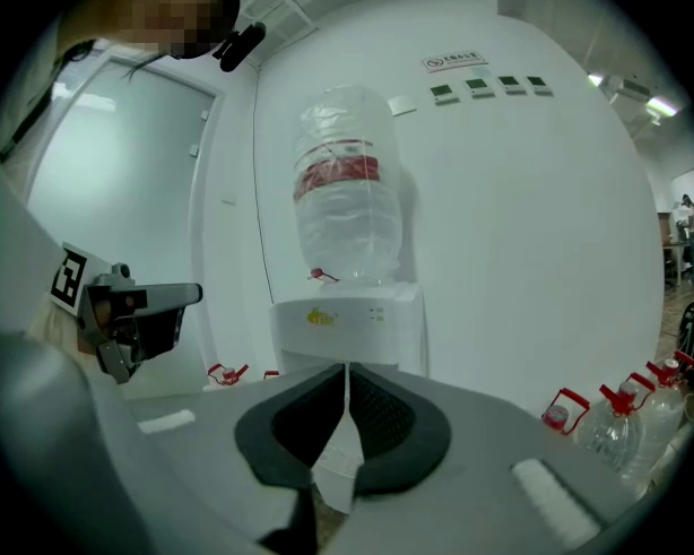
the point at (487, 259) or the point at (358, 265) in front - the point at (358, 265)
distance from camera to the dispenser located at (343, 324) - 263mm
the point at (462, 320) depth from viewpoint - 413mm
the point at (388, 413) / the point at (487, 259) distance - 491mm
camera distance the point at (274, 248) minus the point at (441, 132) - 330mm
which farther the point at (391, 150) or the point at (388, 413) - the point at (391, 150)
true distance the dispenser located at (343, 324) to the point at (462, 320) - 362mm
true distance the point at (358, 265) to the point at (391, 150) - 294mm
